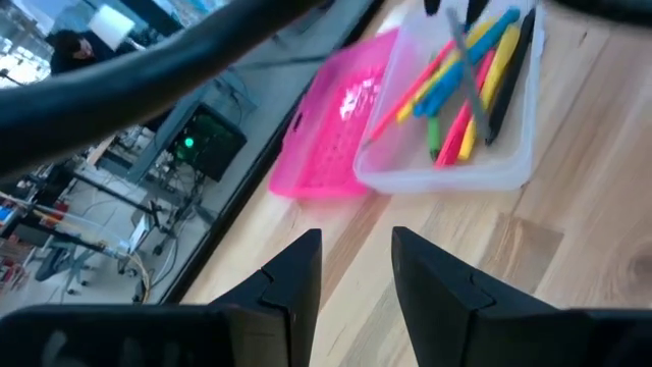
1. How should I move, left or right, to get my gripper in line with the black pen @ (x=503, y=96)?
right
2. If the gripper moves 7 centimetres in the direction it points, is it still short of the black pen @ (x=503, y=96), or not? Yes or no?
yes
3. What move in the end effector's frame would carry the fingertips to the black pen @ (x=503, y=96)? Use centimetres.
right: 12.7; up: 3.5; forward: 17.0
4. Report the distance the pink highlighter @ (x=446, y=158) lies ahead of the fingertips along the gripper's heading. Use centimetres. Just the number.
15.2
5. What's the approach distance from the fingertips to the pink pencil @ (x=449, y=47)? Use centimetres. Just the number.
25.1
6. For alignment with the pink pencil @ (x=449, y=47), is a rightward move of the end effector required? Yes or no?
yes
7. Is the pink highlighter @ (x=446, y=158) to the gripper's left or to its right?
right
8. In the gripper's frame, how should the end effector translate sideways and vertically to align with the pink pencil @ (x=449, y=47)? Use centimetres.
right: 10.7; up: 7.4
